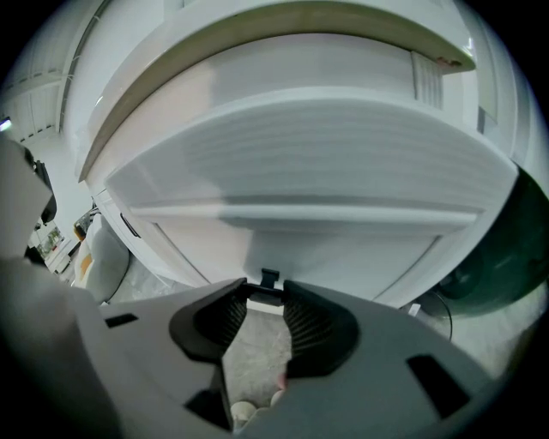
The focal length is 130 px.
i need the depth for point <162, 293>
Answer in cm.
~62.3 centimetres
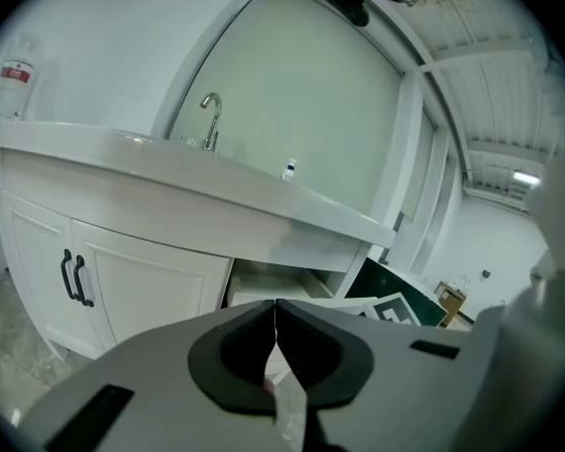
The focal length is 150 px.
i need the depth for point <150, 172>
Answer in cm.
~13.9 centimetres
